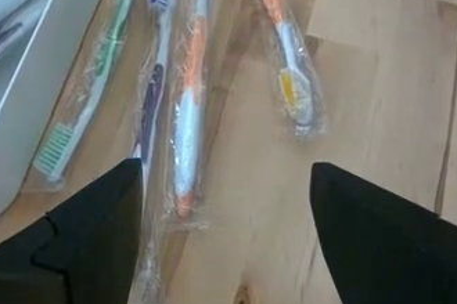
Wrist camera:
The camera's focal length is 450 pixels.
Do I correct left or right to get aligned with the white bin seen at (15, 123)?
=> From what I can see, left.
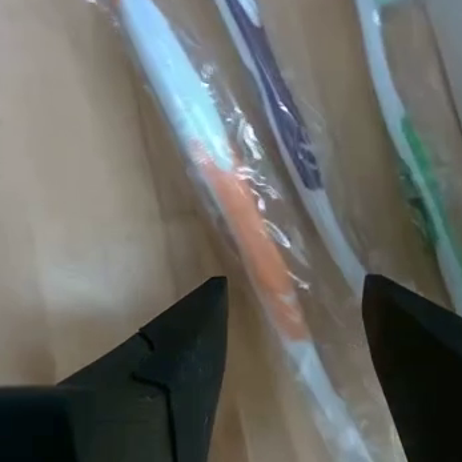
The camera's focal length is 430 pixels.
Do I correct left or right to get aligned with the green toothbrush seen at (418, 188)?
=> From what I can see, right.
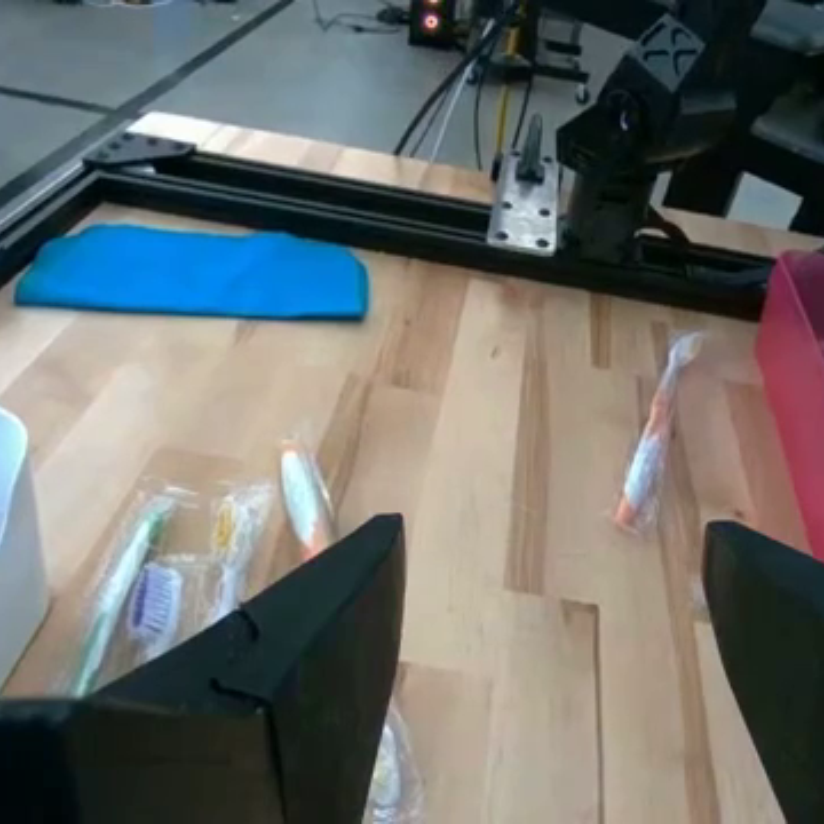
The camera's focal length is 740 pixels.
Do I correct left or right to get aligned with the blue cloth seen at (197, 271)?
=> From what I can see, left.
